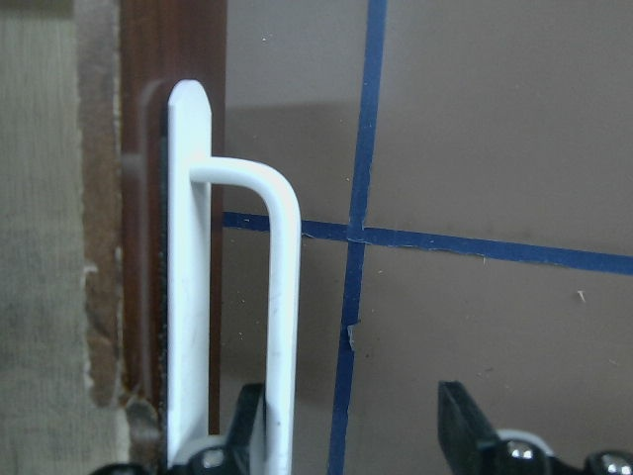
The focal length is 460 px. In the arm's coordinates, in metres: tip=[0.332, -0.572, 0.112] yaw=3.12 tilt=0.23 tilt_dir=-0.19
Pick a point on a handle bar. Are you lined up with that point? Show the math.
Handle bar: pixel (284, 297)
Where the gripper would land: (383, 325)
Error right in the picture ≈ -0.015 m
Error up in the picture ≈ 0.043 m
Picture right, in the arm's axes = (cos(yaw), sin(yaw)) = (cos(3.12), sin(3.12)) = (-1.000, 0.022)
Picture up, in the arm's axes = (-sin(yaw), cos(yaw)) = (-0.022, -1.000)
Move = error right · picture right + error up · picture up = -0.015 · (-1.000, 0.022) + 0.043 · (-0.022, -1.000) = (0.014, -0.043) m
New position = tip + move = (0.332, -0.572) + (0.014, -0.043) = (0.346, -0.615) m
Distance to move = √(0.014² + (-0.043)²) = 0.045 m
Lined up (within 0.02 m)? 0.045 ≥ 0.02, so no
